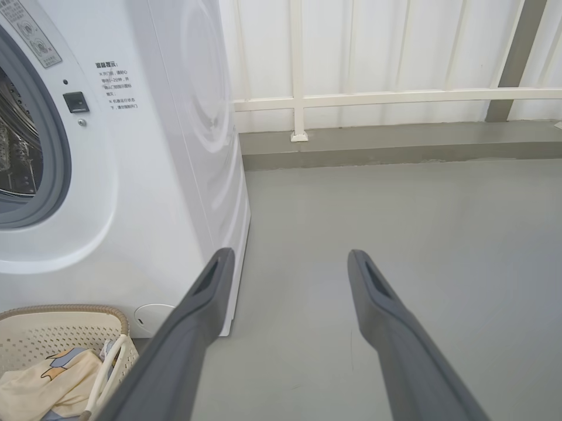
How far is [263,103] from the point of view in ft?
3.511

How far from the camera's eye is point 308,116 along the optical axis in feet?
4.098

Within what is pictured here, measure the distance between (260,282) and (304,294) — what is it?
10.6cm

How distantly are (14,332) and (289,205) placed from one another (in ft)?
2.290

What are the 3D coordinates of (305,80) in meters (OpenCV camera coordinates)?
(0.095, -0.499, 1.104)

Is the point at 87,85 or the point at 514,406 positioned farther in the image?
the point at 514,406

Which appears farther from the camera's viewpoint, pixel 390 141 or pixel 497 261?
pixel 390 141

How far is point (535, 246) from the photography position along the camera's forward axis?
27.29 inches

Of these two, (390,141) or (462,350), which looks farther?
(390,141)

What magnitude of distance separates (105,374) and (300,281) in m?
0.402

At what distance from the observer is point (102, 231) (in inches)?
15.52

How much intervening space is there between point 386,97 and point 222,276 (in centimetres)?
115.2

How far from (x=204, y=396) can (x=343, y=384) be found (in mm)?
229

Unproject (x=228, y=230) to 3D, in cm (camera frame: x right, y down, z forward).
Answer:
(-10.3, 3.9, 56.7)

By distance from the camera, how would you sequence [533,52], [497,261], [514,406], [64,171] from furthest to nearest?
[533,52], [497,261], [514,406], [64,171]

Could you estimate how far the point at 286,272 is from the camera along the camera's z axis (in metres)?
0.688

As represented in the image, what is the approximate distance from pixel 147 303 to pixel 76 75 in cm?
34.9

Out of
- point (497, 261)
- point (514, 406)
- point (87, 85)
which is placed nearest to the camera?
point (87, 85)

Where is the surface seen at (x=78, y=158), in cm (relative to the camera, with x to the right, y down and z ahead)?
(-24.4, -6.3, 34.3)

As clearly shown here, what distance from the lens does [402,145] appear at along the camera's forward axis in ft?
3.595

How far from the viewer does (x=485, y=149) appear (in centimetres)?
107.2

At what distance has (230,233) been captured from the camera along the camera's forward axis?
58.6 cm

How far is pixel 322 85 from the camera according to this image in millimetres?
1114
